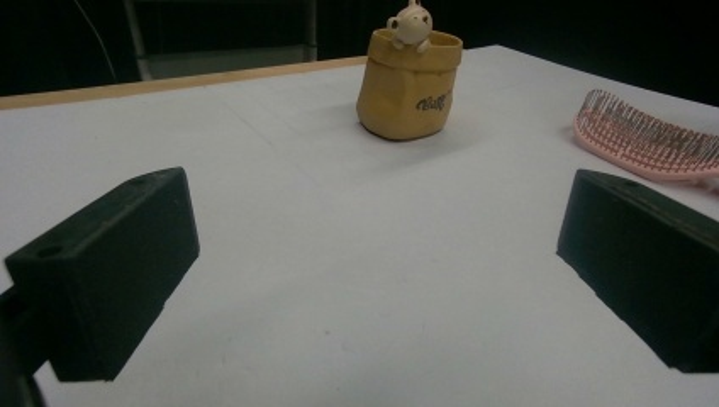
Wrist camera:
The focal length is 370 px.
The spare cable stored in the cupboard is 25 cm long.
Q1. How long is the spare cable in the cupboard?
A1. 25 cm

Q2. what's the real distance the brush near 648,134 to the pot near 409,83
A2. 0.22 metres

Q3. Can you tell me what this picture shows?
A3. Two dark gripper fingers are open over a white surface, with a tan sack-shaped pot with a small animal figure at its rim and a pink hairbrush further back.

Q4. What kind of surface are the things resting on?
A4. They are on a flat white tabletop with a dark background behind it.

Q5. Tell me the distance from the viewpoint to the pot near 409,83.
A5. 0.29 metres

Q6. Please determine how far apart the spot at pixel 458,350 and the spot at pixel 261,27 are.
A6. 1.85 metres

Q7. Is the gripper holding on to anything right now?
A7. No, nothing

